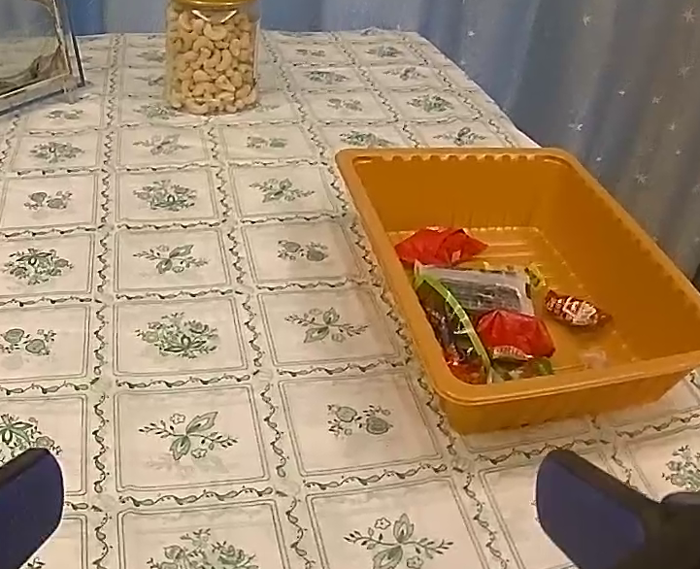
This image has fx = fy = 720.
Q1. Distance between the spot at x=116, y=169 and the spot at x=280, y=182 please
(A) 9 cm
(B) 5 cm
(C) 3 cm
(D) 15 cm
A1. D

Q2. Is the gap between the camera and the spot at x=364, y=295 smaller than 20 cm?
(A) Yes
(B) No
A2. B

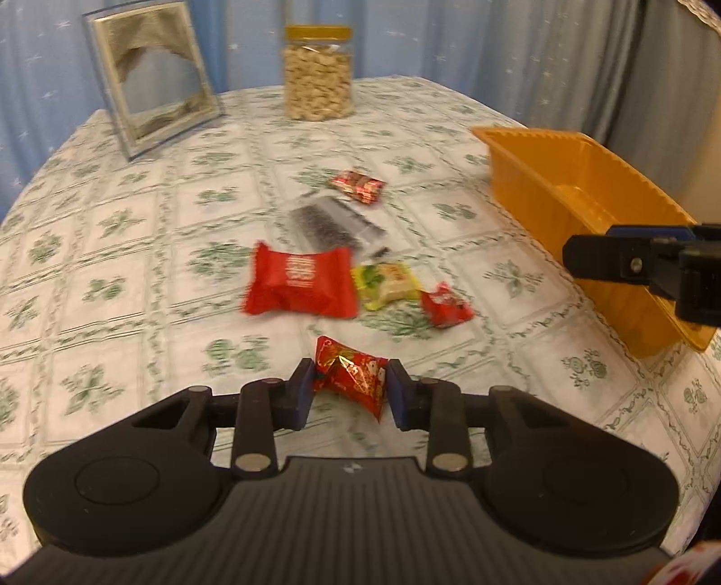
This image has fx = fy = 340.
Q3. Distance between the spot at x=553, y=345 and the spot at x=483, y=245 please
(A) 5 cm
(B) 19 cm
(C) 10 cm
(D) 36 cm
A3. C

Q4. Is the gap between the camera and the spot at x=553, y=345 smaller than 10 cm?
(A) Yes
(B) No
A4. B

